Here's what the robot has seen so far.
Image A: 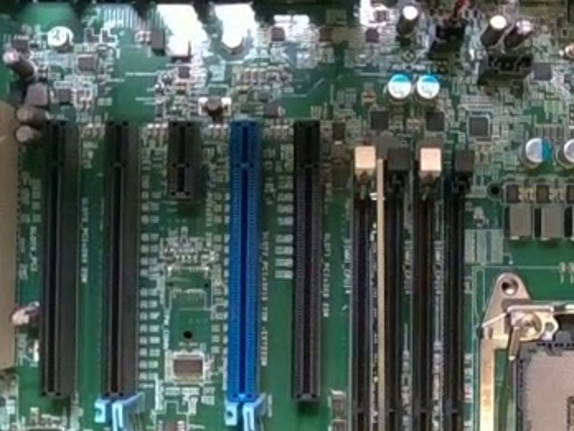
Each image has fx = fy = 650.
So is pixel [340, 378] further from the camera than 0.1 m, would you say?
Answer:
Yep.
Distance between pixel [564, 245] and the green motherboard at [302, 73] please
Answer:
0.106 m.
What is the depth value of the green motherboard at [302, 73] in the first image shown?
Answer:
0.224 m.
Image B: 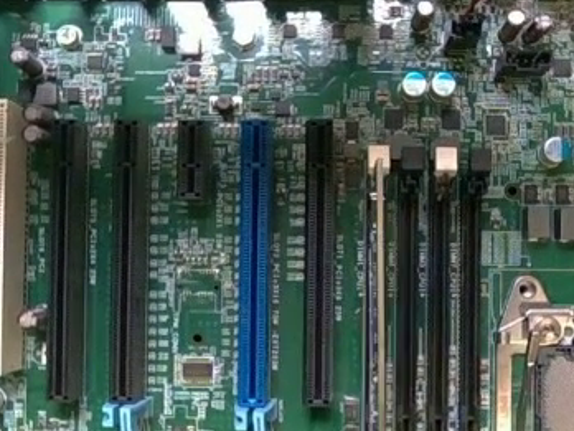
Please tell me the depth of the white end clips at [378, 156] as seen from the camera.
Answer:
0.196 m.
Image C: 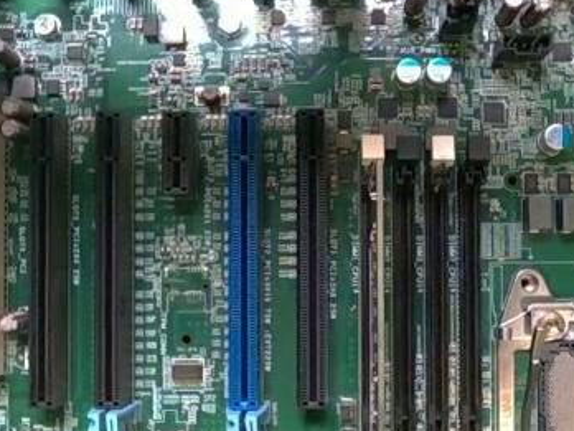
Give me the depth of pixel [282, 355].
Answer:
0.201 m.
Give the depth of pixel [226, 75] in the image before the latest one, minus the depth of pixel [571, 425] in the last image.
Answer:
0.030 m.
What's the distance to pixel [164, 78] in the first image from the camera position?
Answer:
0.226 m.
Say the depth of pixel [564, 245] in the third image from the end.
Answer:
0.212 m.
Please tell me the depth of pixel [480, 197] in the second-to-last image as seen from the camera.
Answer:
0.205 m.
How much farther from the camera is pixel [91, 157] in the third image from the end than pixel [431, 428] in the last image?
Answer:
0.030 m.
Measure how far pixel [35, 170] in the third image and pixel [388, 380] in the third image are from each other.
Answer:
0.125 m.
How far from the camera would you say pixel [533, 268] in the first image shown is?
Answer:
0.212 m.
